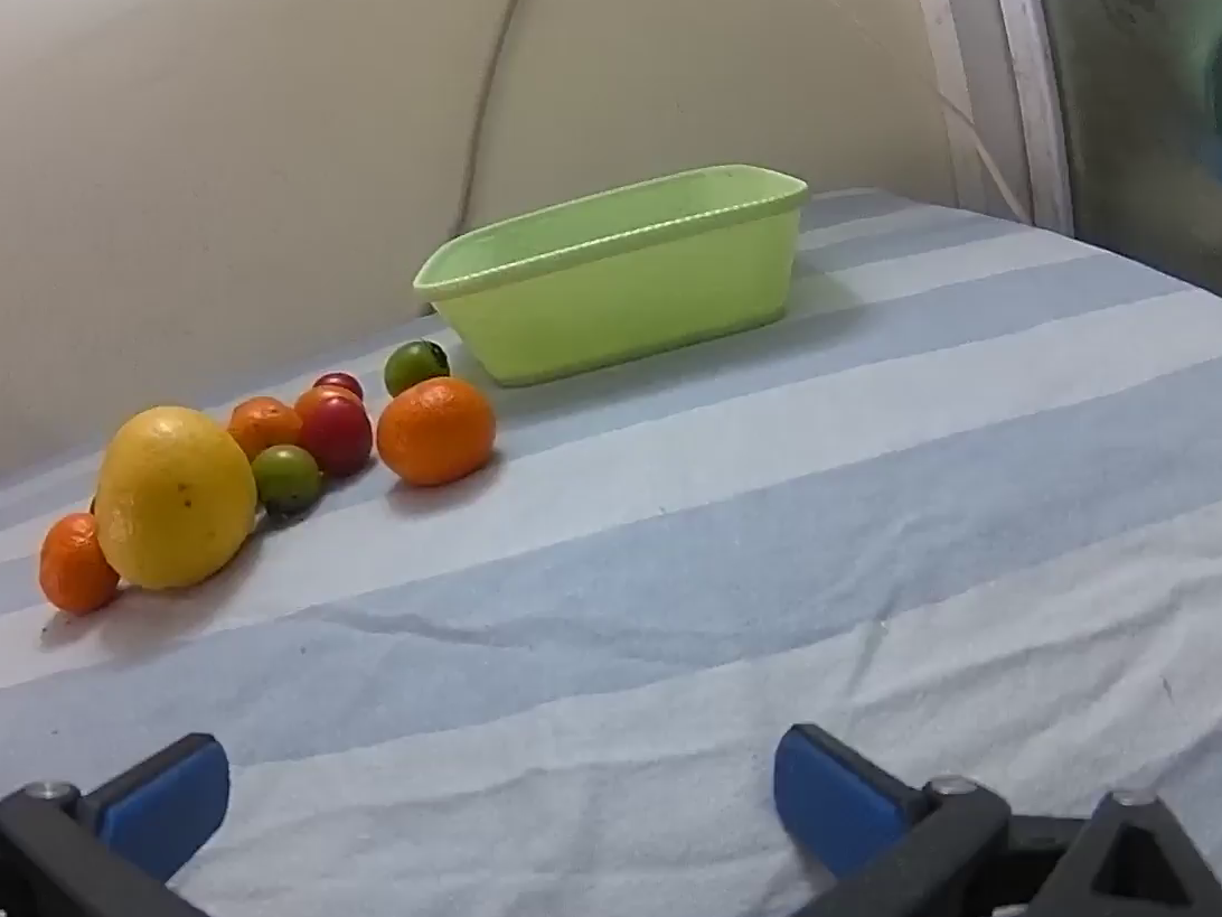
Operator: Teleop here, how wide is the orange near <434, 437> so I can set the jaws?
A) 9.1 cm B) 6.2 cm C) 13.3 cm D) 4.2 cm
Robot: D
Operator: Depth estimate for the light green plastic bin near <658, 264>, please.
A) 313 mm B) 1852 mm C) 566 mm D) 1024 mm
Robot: A
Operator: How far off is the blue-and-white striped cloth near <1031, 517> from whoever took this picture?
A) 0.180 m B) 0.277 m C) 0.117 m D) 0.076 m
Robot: A
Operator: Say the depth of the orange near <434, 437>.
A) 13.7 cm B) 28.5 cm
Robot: B
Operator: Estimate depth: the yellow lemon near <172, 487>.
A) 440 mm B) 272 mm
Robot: B
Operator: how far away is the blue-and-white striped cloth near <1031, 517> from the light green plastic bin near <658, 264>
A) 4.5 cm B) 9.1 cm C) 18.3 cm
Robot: C
